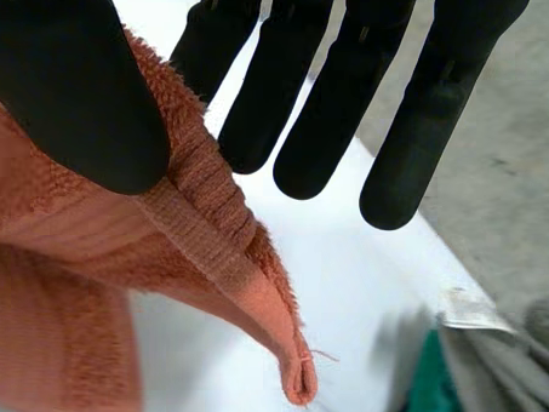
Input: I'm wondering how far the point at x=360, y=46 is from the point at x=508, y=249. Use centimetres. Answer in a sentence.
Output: The point at x=508, y=249 and the point at x=360, y=46 sit about 53.4 cm from each other.
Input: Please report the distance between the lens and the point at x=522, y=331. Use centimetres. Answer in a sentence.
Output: The point at x=522, y=331 has a depth from the camera of 30.3 cm.
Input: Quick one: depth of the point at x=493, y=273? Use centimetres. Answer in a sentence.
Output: The camera sees the point at x=493, y=273 at a depth of 60.4 cm.
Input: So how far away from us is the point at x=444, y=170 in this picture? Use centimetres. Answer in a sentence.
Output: From where the picture was taken, the point at x=444, y=170 is about 59.3 cm away.
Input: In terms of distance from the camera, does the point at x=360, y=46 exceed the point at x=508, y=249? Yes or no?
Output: no
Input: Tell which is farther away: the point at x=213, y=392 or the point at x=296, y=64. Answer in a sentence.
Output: For the point at x=213, y=392 versus the point at x=296, y=64, the deeper object is the point at x=213, y=392.
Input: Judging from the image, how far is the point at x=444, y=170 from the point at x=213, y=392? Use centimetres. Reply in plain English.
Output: Straight-line distance, the point at x=444, y=170 to the point at x=213, y=392: 45.2 cm.
